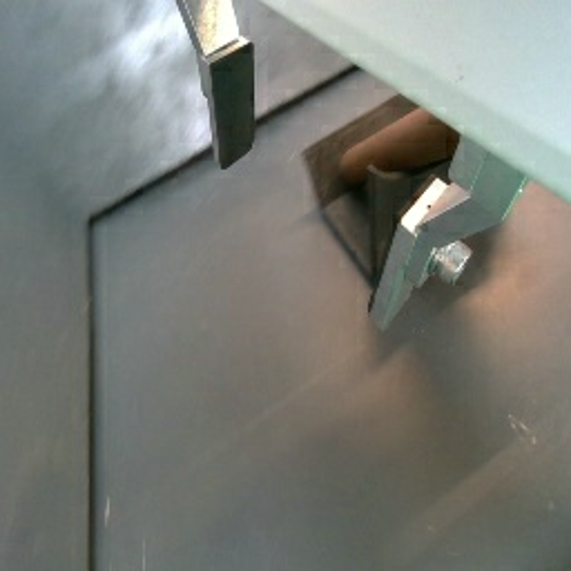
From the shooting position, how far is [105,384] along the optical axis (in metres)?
0.258

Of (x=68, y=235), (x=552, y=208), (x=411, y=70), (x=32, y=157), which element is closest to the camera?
(x=411, y=70)

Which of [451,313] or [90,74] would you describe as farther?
[90,74]

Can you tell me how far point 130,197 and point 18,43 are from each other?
0.523ft

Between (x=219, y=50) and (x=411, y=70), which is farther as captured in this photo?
(x=219, y=50)

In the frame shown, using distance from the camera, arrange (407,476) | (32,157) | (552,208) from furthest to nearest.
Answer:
(32,157)
(552,208)
(407,476)

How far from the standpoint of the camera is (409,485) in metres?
0.178

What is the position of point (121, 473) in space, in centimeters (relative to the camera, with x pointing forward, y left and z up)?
(21.8, 9.9, -8.8)

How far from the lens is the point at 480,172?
0.291 ft

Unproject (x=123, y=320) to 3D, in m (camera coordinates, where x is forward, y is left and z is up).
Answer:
(0.288, 0.129, -0.020)

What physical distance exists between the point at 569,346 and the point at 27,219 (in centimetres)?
41.6

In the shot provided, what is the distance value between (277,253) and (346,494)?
0.151m

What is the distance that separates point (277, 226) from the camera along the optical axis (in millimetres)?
305

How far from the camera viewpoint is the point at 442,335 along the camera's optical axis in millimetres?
217

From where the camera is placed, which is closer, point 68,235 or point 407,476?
point 407,476

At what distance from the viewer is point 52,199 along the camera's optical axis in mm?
351

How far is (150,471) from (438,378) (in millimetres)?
179

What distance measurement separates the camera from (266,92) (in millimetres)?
393

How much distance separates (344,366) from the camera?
22.2 centimetres

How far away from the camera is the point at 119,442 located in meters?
0.230

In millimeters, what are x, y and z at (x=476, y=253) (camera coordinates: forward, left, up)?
(243, -138, 18)

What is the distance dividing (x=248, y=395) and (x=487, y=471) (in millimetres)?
136

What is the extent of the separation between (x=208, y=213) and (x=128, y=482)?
0.192 m
